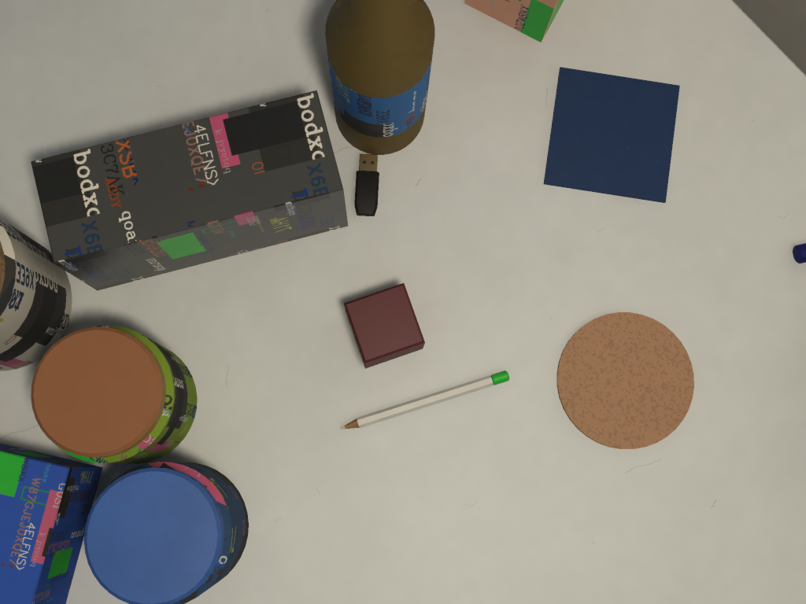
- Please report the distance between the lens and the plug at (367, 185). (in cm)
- 72.4 centimeters
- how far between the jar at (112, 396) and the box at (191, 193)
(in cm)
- 12.3 centimeters
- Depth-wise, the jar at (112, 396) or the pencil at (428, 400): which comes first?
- the jar
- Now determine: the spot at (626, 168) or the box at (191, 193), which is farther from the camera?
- the spot at (626, 168)
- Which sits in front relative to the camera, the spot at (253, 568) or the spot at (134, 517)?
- the spot at (134, 517)
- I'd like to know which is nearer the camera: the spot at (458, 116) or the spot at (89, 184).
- the spot at (89, 184)
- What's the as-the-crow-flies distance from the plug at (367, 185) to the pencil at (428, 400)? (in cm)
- 14.6 centimeters
